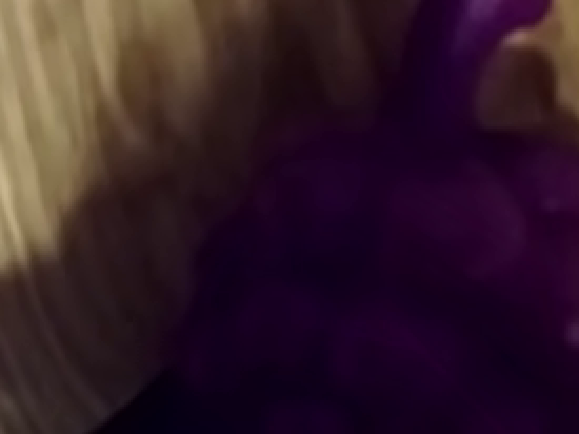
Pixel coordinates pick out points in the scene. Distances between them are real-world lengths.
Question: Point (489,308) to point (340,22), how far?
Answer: 2 in

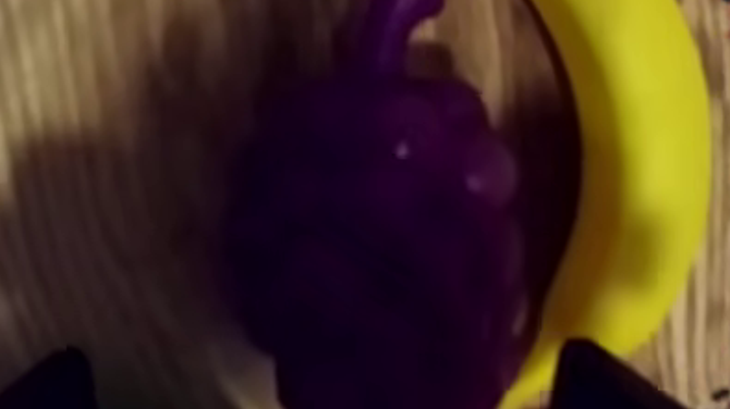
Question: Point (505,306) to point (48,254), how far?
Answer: 4 in

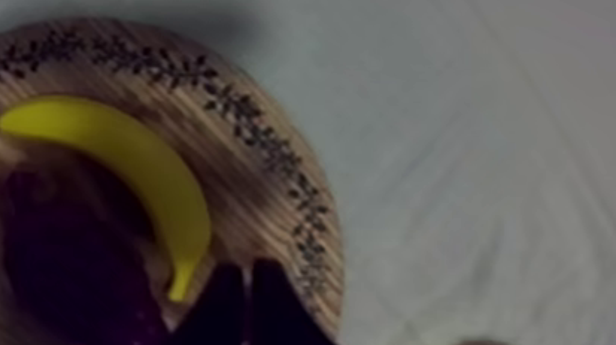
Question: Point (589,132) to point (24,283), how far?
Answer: 17 in

